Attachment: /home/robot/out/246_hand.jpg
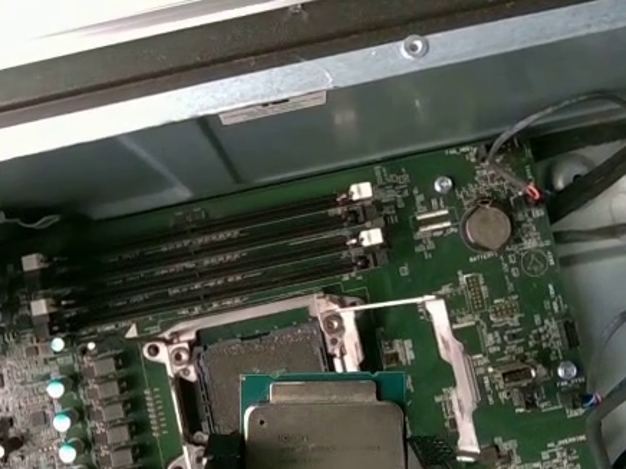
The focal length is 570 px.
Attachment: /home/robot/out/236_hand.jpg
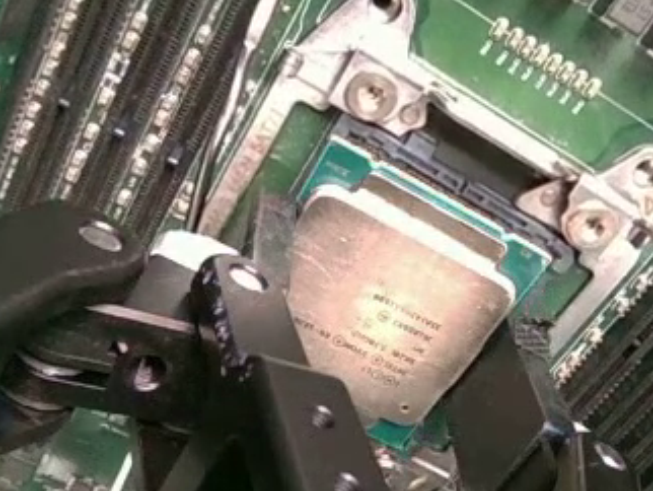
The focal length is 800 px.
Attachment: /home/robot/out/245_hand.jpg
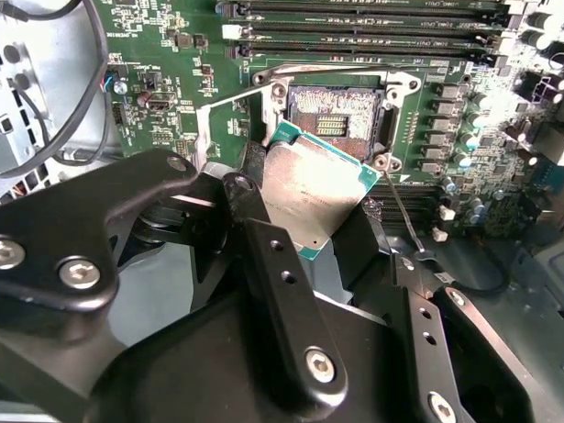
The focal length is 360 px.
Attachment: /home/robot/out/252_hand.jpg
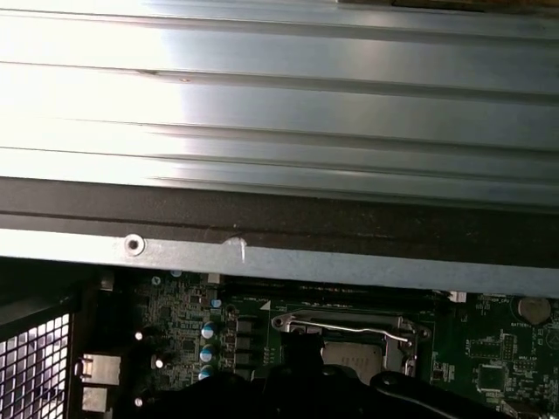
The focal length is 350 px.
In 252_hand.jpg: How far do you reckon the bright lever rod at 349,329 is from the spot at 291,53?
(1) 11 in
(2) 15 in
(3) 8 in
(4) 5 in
(3) 8 in

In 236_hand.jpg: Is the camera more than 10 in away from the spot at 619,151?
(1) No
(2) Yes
(1) No

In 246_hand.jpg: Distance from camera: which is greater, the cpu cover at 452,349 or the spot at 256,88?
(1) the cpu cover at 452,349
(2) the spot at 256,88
(1) the cpu cover at 452,349

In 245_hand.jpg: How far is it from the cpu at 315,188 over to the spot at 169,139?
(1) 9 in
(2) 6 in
(2) 6 in

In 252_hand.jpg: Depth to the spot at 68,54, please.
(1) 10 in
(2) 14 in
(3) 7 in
(1) 10 in

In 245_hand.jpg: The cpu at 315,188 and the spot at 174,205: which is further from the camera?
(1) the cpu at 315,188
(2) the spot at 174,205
(1) the cpu at 315,188

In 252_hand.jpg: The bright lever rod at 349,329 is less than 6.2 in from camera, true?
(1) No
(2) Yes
(1) No

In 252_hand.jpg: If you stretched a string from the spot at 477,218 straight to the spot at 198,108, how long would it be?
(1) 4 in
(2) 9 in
(2) 9 in

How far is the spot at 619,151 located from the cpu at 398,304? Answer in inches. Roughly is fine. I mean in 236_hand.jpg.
2 in

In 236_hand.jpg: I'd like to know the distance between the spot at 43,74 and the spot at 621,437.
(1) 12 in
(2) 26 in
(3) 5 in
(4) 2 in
(3) 5 in

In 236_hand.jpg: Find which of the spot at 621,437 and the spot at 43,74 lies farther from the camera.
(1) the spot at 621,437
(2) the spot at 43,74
(1) the spot at 621,437

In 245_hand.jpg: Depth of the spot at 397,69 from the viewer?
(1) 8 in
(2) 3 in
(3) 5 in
(1) 8 in

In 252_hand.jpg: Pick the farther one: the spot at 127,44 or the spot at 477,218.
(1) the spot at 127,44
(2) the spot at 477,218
(1) the spot at 127,44

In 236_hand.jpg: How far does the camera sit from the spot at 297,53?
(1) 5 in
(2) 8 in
(1) 5 in

